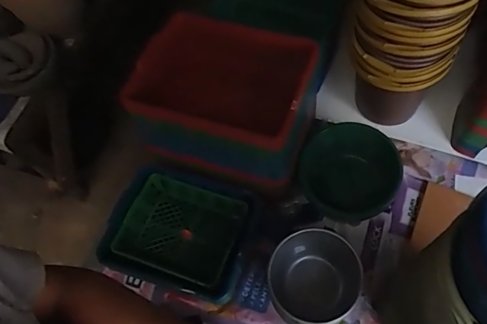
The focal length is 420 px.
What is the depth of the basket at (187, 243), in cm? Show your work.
Edge pixels: (108, 221), (241, 264)
Real size ≈ 34.8 cm
Apparent size = √((241 - 108)² + (264 - 221)²) = 140 px
Depth = focal length × real size / apparent size = 420 × 34.8 / 140 = 104.4 cm
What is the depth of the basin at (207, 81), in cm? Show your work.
Edge pixels: (139, 57), (303, 97)
Real size ≈ 38.9 cm
Apparent size = √((303 - 139)² + (97 - 57)²) = 169 px
Depth = focal length × real size / apparent size = 420 × 38.9 / 169 = 96.7 cm
